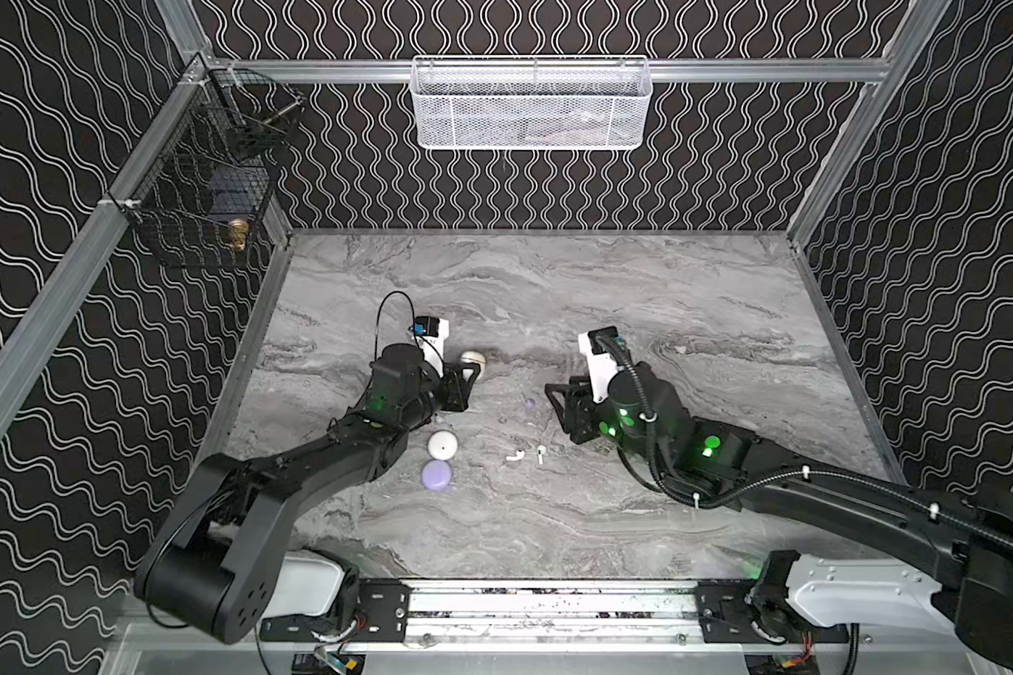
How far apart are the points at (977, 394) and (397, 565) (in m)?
0.868
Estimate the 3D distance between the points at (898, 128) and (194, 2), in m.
1.201
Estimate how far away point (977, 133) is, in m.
0.779
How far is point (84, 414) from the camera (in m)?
0.696
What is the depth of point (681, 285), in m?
1.139
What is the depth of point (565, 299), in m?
1.118
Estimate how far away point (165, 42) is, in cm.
86.9
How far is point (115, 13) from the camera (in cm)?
75.2
